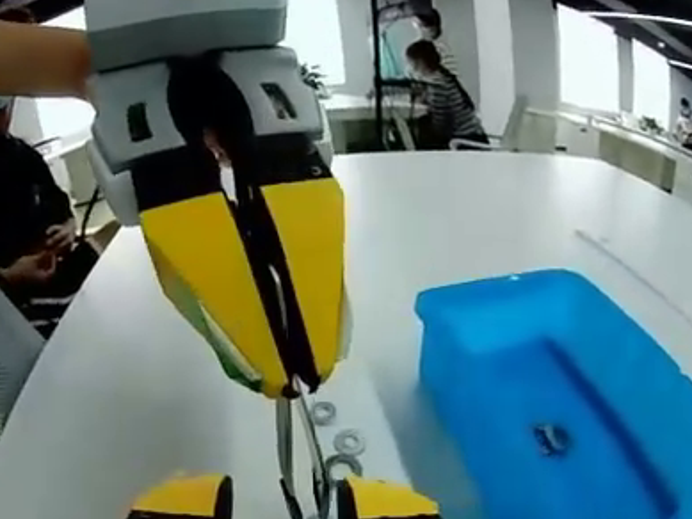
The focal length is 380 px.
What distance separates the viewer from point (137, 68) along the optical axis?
112mm

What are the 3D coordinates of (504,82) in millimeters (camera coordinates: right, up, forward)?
(1812, 2000, 3615)

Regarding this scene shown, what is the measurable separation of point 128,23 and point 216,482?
0.150 m

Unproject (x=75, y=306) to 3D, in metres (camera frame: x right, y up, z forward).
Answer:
(-0.250, -0.037, 0.283)

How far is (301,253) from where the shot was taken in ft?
0.266

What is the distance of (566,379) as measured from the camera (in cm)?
19.7

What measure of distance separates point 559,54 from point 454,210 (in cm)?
458.7

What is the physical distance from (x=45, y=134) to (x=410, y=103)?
14.130ft

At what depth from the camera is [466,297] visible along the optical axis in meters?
0.198

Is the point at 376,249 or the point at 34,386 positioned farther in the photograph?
the point at 376,249

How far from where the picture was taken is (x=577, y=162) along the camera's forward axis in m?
0.826

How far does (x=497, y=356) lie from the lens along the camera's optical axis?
8.55 inches

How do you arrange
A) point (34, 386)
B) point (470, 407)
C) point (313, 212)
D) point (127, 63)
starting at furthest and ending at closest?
point (34, 386) → point (470, 407) → point (127, 63) → point (313, 212)

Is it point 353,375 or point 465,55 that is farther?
point 465,55

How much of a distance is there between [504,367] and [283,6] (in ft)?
0.722

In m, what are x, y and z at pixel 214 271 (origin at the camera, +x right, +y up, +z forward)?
(-0.026, -0.002, 0.073)

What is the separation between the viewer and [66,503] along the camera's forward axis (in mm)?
117

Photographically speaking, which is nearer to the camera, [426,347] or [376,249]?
[426,347]

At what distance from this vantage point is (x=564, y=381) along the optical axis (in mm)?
197

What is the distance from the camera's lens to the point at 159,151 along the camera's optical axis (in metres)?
0.089

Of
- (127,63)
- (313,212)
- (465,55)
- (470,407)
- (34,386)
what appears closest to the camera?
(313,212)

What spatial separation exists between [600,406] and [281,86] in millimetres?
231

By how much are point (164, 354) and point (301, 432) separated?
116mm
